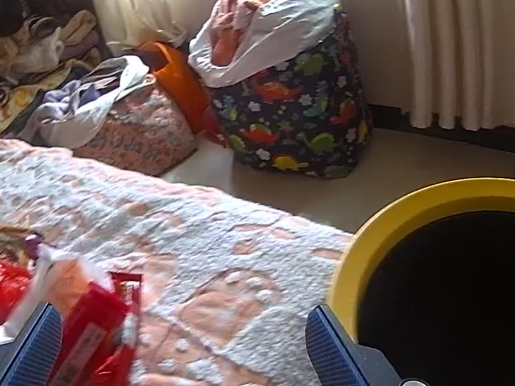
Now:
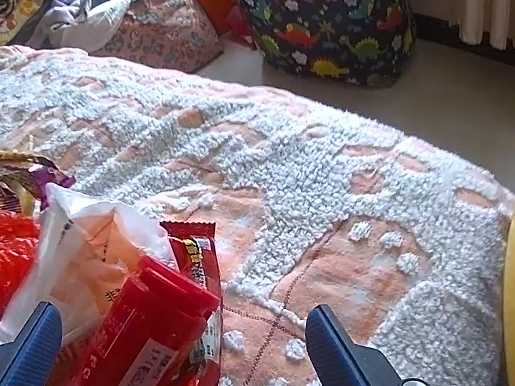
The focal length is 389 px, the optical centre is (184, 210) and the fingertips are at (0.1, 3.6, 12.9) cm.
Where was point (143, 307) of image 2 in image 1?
[89, 306]
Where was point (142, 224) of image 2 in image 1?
[95, 270]
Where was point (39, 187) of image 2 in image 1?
[32, 250]
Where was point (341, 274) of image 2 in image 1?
[217, 302]
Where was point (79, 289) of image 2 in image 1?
[55, 300]
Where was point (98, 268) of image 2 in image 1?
[66, 289]
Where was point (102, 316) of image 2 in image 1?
[66, 313]
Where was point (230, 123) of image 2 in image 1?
[164, 212]
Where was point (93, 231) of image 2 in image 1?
[65, 269]
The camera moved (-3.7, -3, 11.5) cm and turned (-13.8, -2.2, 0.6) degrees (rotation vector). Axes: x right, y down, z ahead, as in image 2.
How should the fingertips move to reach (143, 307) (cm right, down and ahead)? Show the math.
Match in image 1: (89, 306)
Lens distortion: small
Without the rotation = (89, 306) rotated by (13.8, 2.2, -0.6) degrees = (108, 211)
Shift in y = 211 − 307 = -96 px
Pixels from centre = 211 − 210 = 1 px
Depth = (focal length × move down − pixels from centre × move ahead) / shift = (389 × (-3) − 1 × 11.5) / (-96) = (-1167 − 11.5) / (-96) = -1178.5 / (-96) = 12.3 cm
Right of the camera = (x − centre x) × depth / focal length = (143 − 184) × 12.3 / 389 = -1.3 cm
Down from the camera = (y − centre y) × depth / focal length = (307 − 210) × 12.3 / 389 = 3.1 cm
Offset = (right, down, depth) − fingertips = (-1.3, 3.1, 12.3) − (0.1, 3.6, 12.9) = (-1.4, -0.5, -0.6) cm
If I closed now, would that point be between the fingertips? yes
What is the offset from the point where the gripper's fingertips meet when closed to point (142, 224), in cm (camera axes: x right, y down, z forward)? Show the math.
Match in image 1: (95, 270)
Lens distortion: small
Without the rotation = (95, 270) rotated by (13.8, 2.2, -0.6) degrees = (111, 176)
Shift in y = 176 − 224 = -48 px
Pixels from centre = 176 − 210 = -34 px
Depth = (focal length × move down − pixels from centre × move ahead) / shift = (389 × (-3) − (-34) × 11.5) / (-48) = (-1167 − (-391)) / (-48) = -776 / (-48) = 16.2 cm
Right of the camera = (x − centre x) × depth / focal length = (142 − 184) × 16.2 / 389 = -1.7 cm
Down from the camera = (y − centre y) × depth / focal length = (224 − 210) × 16.2 / 389 = 0.6 cm
Offset = (right, down, depth) − fingertips = (-1.7, 0.6, 16.2) − (0.1, 3.6, 12.9) = (-1.8, -3.0, 3.3) cm
If I closed now, would that point be between the fingertips? no
